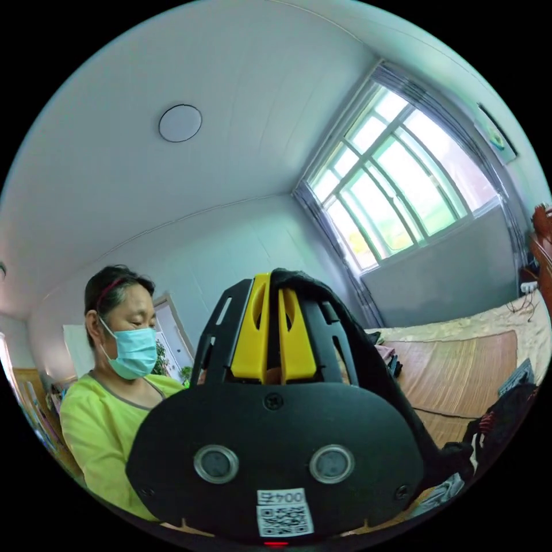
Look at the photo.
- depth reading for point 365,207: 6.2 ft
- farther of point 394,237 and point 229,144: Point 394,237
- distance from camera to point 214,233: 6.9 ft
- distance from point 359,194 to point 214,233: 6.9 ft
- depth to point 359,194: 6.2 ft
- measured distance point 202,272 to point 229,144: 5.0 ft
